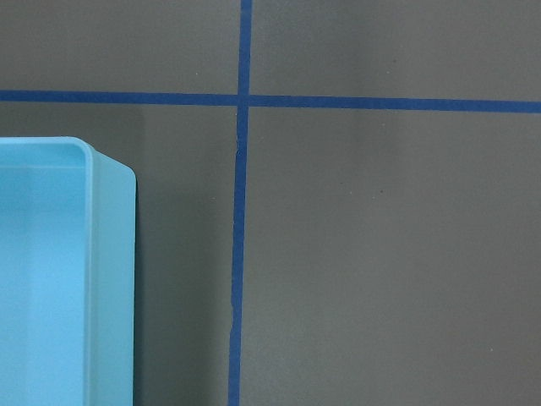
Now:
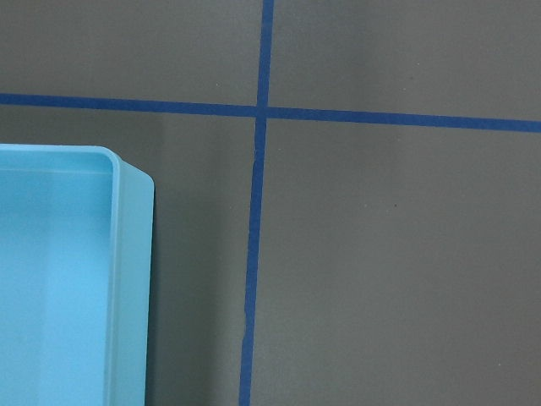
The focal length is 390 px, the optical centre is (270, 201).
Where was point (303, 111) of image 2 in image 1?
[286, 98]
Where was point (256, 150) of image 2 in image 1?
[239, 139]
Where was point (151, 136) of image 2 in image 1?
[131, 128]
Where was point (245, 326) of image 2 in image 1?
[232, 319]
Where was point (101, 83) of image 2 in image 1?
[79, 75]
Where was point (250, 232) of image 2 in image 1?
[235, 223]
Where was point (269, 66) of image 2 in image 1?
[249, 53]
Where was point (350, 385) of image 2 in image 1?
[340, 375]
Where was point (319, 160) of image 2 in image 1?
[303, 148]
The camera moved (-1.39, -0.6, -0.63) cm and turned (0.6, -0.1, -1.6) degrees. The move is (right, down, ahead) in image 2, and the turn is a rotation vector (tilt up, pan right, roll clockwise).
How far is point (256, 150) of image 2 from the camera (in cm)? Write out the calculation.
Same point in image 1: (239, 139)
Lens distortion: small
With the camera's turn undone = (239, 139) rotated by (-0.6, 0.1, 1.6) degrees = (241, 142)
Disparity in x = 241 − 256 = -15 px
Pixels from centre = 241 − 270 = -29 px
Depth = (focal length × move right − pixels from centre × move ahead) / disparity = (390 × (-1.39) − (-29) × (-0.63)) / (-15) = (-542.1 − 18.27) / (-15) = -560.37 / (-15) = 37.4 cm
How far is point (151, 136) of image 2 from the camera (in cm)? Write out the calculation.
Same point in image 1: (131, 128)
Lens distortion: small
With the camera's turn undone = (131, 128) rotated by (-0.6, 0.1, 1.6) degrees = (134, 128)
Disparity in x = 134 − 151 = -17 px
Pixels from centre = 134 − 270 = -136 px
Depth = (focal length × move right − pixels from centre × move ahead) / disparity = (390 × (-1.39) − (-136) × (-0.63)) / (-17) = (-542.1 − 85.68) / (-17) = -627.78 / (-17) = 36.9 cm
